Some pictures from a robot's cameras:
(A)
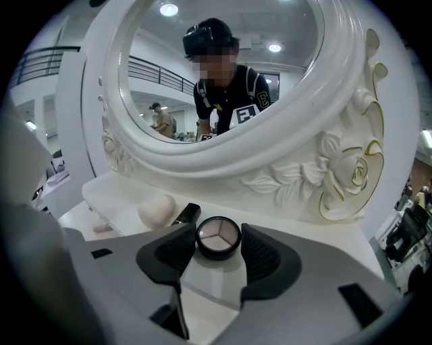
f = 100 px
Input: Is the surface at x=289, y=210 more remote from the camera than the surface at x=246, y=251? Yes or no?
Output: yes
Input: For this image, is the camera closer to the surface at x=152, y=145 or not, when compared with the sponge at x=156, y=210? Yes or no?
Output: no
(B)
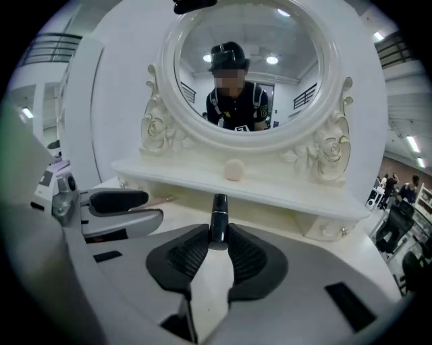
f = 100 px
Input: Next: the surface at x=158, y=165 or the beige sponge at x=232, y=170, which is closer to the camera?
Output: It's the beige sponge at x=232, y=170.
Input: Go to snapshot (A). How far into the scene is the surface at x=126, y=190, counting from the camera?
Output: The camera is 19.0 centimeters from the surface at x=126, y=190.
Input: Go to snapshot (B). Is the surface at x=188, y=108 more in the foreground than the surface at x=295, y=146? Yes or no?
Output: no
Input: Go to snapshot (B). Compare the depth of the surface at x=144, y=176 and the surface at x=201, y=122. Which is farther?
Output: The farther one is the surface at x=201, y=122.
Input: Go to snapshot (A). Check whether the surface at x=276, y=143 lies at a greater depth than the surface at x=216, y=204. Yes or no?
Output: no
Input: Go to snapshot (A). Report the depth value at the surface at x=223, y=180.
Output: The camera is 14.3 centimeters from the surface at x=223, y=180.
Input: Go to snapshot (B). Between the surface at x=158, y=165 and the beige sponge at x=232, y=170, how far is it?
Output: Just about 19.7 centimeters.
